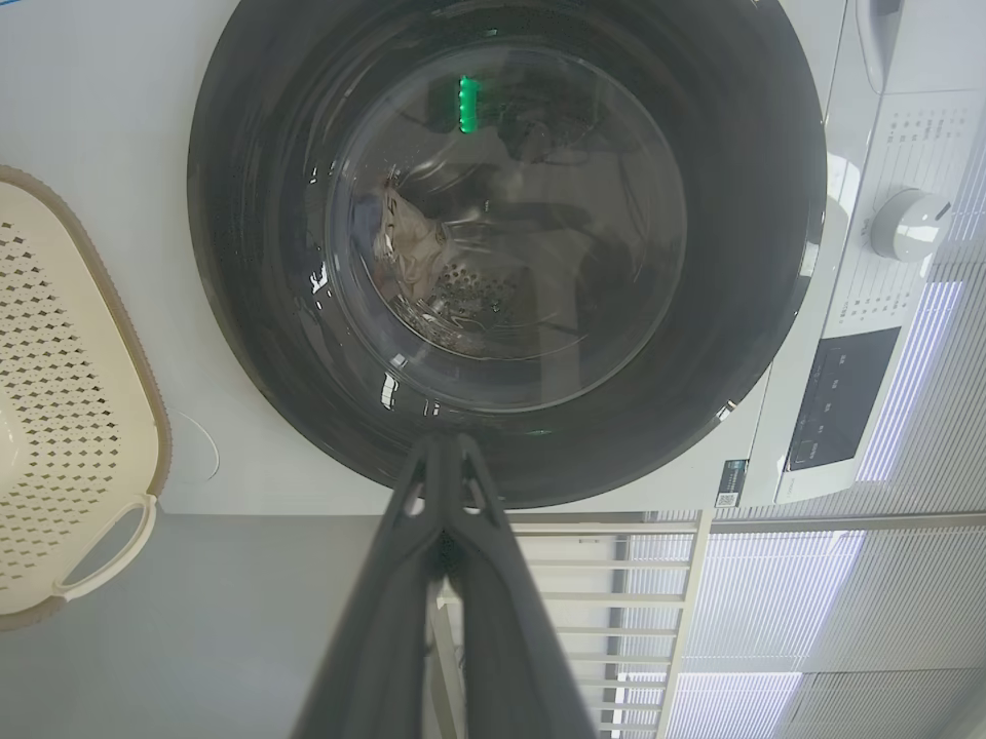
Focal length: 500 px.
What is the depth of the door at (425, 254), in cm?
38.7
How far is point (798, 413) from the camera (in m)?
0.48
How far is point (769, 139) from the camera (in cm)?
33.4
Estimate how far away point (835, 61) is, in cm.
34.1
